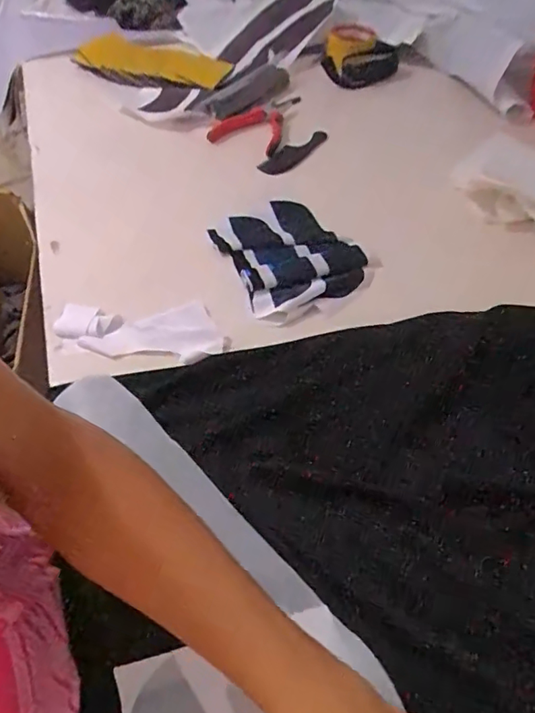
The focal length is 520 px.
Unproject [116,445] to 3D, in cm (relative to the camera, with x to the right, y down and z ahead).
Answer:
(-9.3, 5.5, 32.4)

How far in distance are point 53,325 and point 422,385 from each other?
37.7 cm

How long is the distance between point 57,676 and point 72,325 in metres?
0.336

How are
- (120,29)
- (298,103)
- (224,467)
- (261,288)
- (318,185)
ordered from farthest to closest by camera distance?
(120,29)
(298,103)
(318,185)
(261,288)
(224,467)

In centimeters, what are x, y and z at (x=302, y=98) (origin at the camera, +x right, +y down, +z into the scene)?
(6.4, -46.7, 94.4)

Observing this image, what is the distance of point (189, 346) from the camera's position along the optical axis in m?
0.523

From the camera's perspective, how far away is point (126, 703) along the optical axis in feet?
1.100

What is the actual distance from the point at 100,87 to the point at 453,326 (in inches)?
32.13

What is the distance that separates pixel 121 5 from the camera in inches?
51.45

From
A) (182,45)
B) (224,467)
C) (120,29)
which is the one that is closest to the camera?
(224,467)

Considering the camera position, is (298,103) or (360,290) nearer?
(360,290)

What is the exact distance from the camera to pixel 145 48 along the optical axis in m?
1.278

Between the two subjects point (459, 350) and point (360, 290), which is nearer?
point (459, 350)

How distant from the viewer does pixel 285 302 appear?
0.558m

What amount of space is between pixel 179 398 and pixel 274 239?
252 mm

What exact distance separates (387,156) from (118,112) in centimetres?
46.7

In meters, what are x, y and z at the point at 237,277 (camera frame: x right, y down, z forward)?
(-0.034, -0.091, 0.600)

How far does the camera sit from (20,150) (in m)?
1.324

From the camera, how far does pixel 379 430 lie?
47.6cm

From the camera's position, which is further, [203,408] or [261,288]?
[261,288]

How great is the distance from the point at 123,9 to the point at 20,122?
429 millimetres

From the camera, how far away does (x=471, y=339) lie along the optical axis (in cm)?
50.5

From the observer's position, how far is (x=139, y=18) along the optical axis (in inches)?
50.22
